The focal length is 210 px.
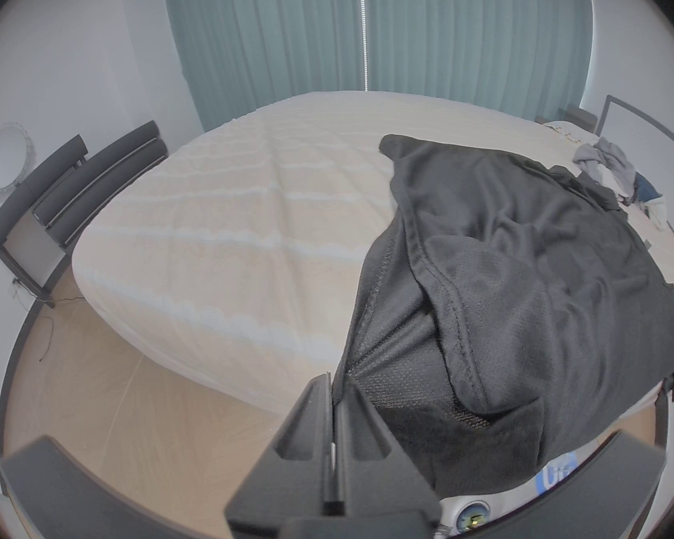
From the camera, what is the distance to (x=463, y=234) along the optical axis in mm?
136

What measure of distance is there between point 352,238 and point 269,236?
7.1 centimetres

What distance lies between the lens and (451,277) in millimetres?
108

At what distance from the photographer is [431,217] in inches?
5.91

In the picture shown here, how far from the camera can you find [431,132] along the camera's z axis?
361 mm

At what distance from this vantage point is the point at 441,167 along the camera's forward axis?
20.8 centimetres

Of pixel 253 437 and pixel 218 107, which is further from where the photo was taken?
pixel 218 107

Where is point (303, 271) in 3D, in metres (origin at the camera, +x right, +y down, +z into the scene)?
(-0.024, 0.002, 0.149)

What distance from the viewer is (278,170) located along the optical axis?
0.828ft

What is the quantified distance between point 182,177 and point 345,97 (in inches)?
33.58

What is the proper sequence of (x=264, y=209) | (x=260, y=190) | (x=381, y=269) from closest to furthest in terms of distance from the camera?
1. (x=381, y=269)
2. (x=264, y=209)
3. (x=260, y=190)

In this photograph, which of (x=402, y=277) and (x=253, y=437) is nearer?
(x=402, y=277)

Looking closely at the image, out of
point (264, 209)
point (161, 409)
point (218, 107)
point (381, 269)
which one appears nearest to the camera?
point (381, 269)

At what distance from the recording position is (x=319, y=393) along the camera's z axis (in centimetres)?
7.1

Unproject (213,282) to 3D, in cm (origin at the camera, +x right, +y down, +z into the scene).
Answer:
(-9.8, 1.0, 14.8)

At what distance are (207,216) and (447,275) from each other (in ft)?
0.77

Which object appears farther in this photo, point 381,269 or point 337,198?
point 337,198

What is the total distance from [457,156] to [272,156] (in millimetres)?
262

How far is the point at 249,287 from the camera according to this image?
143mm

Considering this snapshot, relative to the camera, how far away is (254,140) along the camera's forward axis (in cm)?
36.1

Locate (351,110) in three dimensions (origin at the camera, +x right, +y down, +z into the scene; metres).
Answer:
(0.045, -0.458, 0.509)

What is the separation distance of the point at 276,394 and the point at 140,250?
8.54 inches

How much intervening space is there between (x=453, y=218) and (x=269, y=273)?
0.15 m
